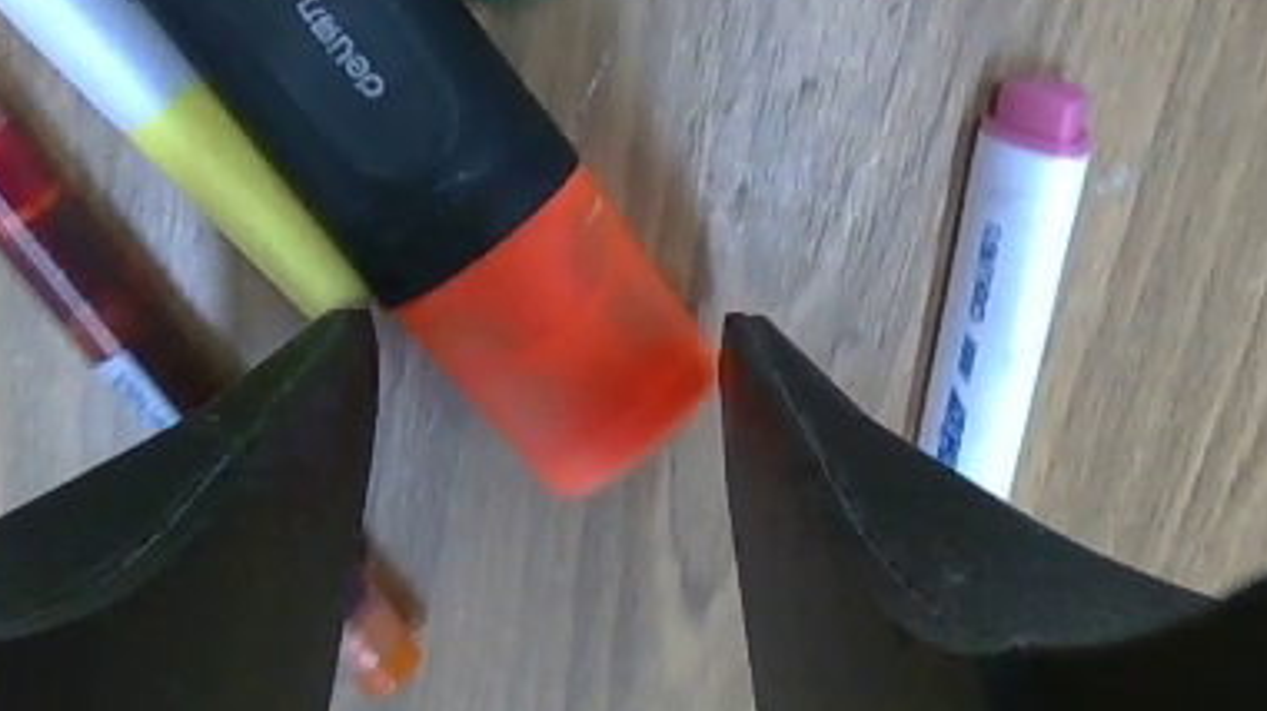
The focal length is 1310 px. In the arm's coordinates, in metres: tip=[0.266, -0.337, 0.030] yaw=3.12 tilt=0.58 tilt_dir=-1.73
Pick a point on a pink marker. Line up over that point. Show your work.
Pink marker: at (1015, 210)
Going straight down, the gripper lands at: (544, 342)
Offset right in the picture: about 0.056 m
Offset up in the picture: about 0.013 m
Picture right, in the arm's axes = (cos(yaw), sin(yaw)) = (cos(3.12), sin(3.12)) = (-1.000, 0.022)
Picture up, in the arm's axes = (-sin(yaw), cos(yaw)) = (-0.022, -1.000)
Move = offset right * picture right + offset up * picture up = 0.056 * (-1.000, 0.022) + 0.013 * (-0.022, -1.000) = (-0.056, -0.012) m
Target = tip + move = (0.266, -0.337) + (-0.056, -0.012) = (0.210, -0.349) m
Distance to move = sqrt((-0.056)^2 + (-0.012)^2) = 0.057 m
Already lined up (within 0.02 m)? 0.057 >= 0.02, so no
